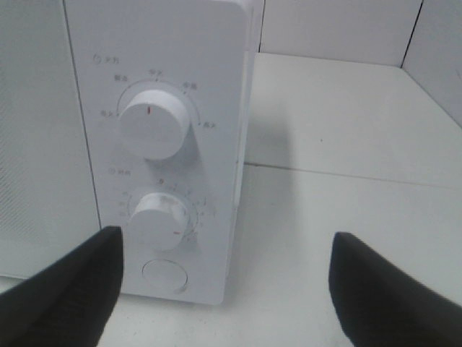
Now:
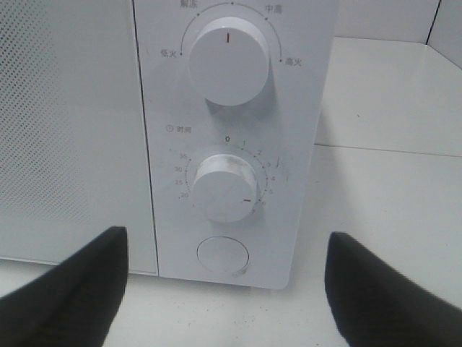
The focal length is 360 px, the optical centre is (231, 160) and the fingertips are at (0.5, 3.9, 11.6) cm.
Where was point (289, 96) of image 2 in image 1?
[209, 150]
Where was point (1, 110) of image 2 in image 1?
out of view
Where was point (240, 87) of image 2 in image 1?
[162, 147]
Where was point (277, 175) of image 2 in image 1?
[205, 211]
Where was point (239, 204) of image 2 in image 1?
[170, 235]
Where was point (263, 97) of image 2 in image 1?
[188, 150]
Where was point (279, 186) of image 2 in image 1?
[208, 219]
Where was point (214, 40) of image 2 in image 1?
[138, 112]
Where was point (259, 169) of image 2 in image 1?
[190, 206]
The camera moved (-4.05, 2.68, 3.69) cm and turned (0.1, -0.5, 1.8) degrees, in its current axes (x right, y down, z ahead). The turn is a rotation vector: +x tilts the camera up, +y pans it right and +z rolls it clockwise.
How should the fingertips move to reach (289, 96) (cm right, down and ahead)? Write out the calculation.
Same point in image 1: (209, 150)
Lens distortion: small
Corrected for the turn = (209, 150) rotated by (-0.1, 0.5, -1.8) degrees = (212, 151)
Shift in x = 212 - 289 = -77 px
Pixels from centre = 212 - 231 = -19 px
Depth = (focal length × move right - pixels from centre × move ahead) / shift = (360 × (-4.05) - (-19) × 3.69) / (-77) = (-1458 - (-70.11)) / (-77) = -1387.89 / (-77) = 18.0 cm
Right of the camera = (x - centre x) × depth / focal length = (289 - 231) × 18.0 / 360 = 2.9 cm
Down from the camera = (y - centre y) × depth / focal length = (96 - 160) × 18.0 / 360 = -3.2 cm
From the fingertips = (right, down, depth) - fingertips = (2.9, -3.2, 18.0) - (0.5, 3.9, 11.6) = (2.4, -7.1, 6.4) cm
Would the fingertips close on that exact spot? no
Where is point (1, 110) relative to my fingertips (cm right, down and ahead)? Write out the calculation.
Same point in image 1: out of view, so can't triangulate
Depth by eye ≈ 19.9 cm
Right of the camera = (x - centre x) × depth / focal length = (1 - 231) × 19.9 / 360 = -12.7 cm
Down from the camera = (y - centre y) × depth / focal length = (110 - 160) × 19.9 / 360 = -2.8 cm
From the fingertips = (right, down, depth) - fingertips = (-12.7, -2.8, 19.9) - (0.5, 3.9, 11.6) = (-13.2, -6.7, 8.3) cm
Would the fingertips close on that exact spot? no
